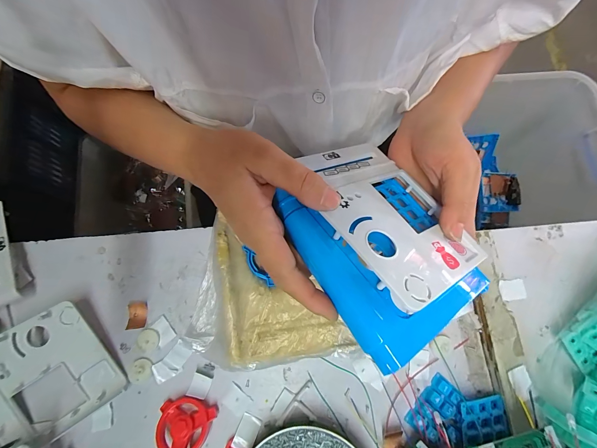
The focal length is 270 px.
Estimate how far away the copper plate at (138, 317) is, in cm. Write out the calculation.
Endpoints: (136, 301), (136, 329)
True size ≈ 3.1 cm
Size in the image = 329 - 301 = 28 px
Distance = focal length × true size / size in the image = 270 × 3.1 / 28 = 29.9 cm
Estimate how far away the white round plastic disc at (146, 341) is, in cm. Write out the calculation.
Endpoints: (136, 339), (160, 339)
True size ≈ 2.5 cm
Size in the image = 160 - 136 = 24 px
Distance = focal length × true size / size in the image = 270 × 2.5 / 24 = 28.1 cm
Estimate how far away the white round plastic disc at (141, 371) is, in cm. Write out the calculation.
Endpoints: (141, 358), (141, 381)
True size ≈ 2.5 cm
Size in the image = 381 - 358 = 23 px
Distance = focal length × true size / size in the image = 270 × 2.5 / 23 = 29.3 cm
